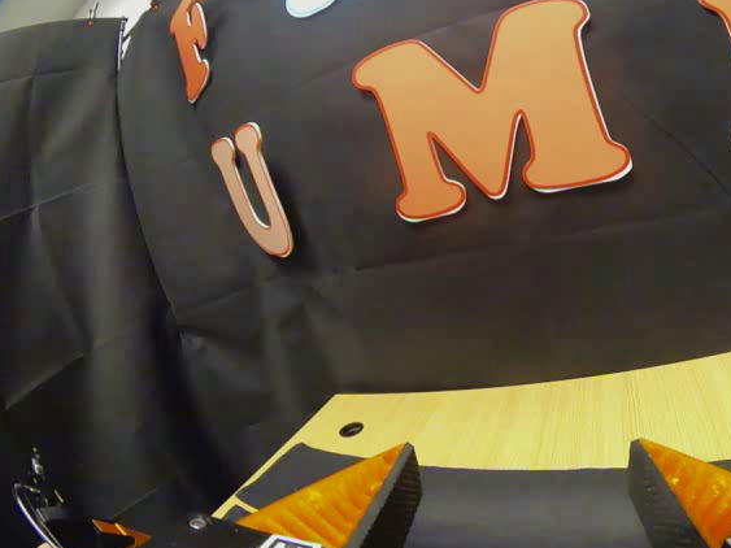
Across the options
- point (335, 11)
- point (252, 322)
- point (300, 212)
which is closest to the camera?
point (335, 11)

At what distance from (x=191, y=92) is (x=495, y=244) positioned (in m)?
0.762

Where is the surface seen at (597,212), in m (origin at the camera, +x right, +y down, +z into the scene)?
(0.312, -0.098, 0.495)

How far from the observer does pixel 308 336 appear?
0.931 m

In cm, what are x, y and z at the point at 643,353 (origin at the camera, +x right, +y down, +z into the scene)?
(44.8, 15.8, 56.2)

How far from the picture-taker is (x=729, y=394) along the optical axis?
1.352ft

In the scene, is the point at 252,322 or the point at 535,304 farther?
the point at 252,322

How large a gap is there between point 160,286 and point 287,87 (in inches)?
32.45

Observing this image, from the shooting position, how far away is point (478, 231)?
0.598 metres

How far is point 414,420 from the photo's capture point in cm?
73.8

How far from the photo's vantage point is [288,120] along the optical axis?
0.693 metres

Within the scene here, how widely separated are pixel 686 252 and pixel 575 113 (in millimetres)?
279

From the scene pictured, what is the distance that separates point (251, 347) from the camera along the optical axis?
106.4 cm

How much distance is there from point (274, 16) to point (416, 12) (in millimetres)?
299

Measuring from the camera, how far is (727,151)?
1.205 feet

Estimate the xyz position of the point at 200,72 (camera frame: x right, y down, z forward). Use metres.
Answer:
(-0.406, -0.472, 0.766)

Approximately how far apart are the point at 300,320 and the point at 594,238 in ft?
2.099

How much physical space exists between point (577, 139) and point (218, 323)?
0.990 m

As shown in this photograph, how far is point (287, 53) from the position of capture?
640mm

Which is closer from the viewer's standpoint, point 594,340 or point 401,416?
point 594,340

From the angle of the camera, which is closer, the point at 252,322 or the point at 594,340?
the point at 594,340

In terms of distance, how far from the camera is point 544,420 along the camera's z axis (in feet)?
1.903

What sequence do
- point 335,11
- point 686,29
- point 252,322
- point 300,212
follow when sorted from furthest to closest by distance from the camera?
point 252,322 → point 300,212 → point 335,11 → point 686,29
